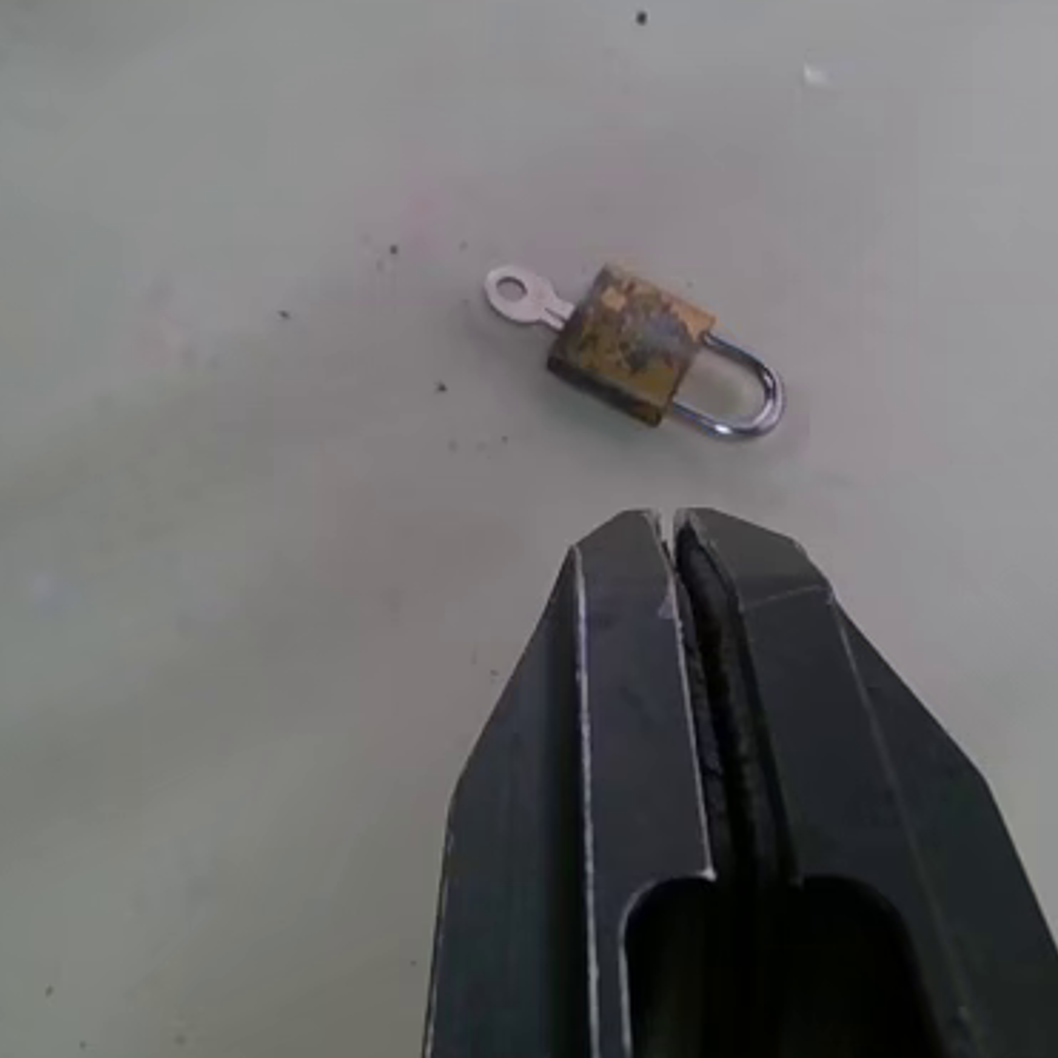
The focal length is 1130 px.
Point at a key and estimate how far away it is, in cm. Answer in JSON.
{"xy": [523, 292], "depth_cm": 21.1}
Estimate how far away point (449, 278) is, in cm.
20.8
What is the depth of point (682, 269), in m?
0.220
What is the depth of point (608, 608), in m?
0.075
